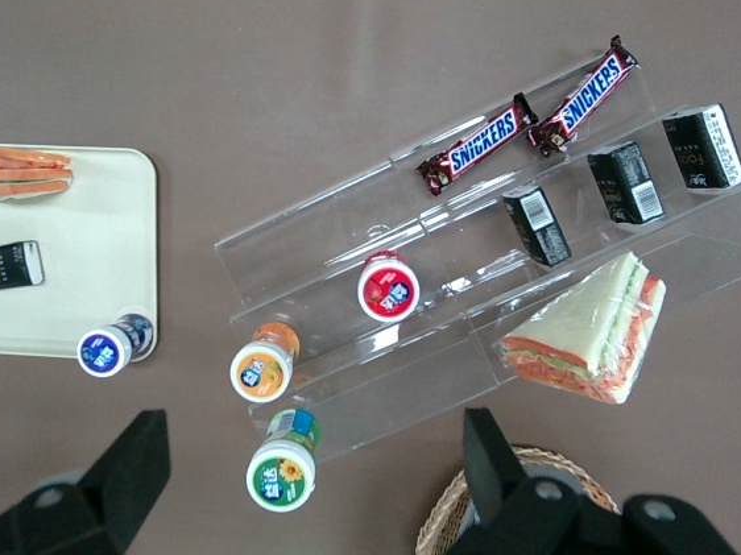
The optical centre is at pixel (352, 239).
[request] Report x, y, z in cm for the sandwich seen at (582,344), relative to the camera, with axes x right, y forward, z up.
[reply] (17.1, 37.6, -7.8)
